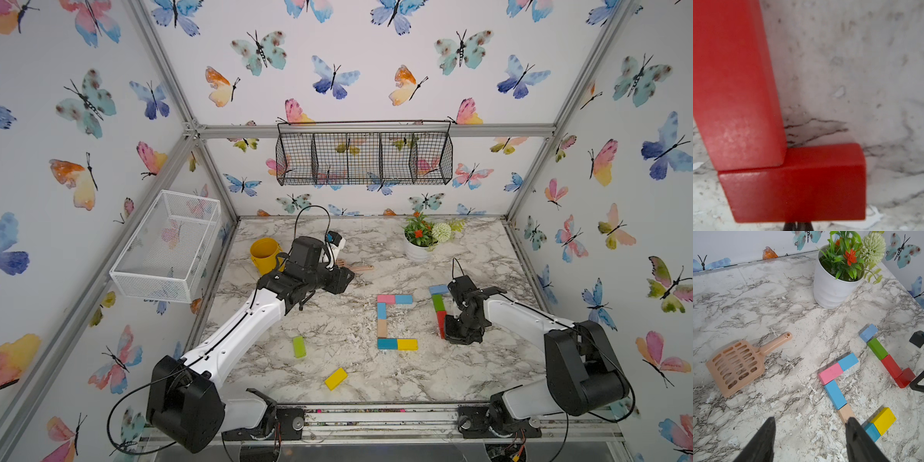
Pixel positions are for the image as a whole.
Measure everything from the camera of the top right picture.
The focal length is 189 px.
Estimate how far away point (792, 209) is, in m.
0.080
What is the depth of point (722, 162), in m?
0.074
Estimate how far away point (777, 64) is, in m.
0.070
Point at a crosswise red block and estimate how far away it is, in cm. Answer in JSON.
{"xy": [798, 183], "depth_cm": 7.4}
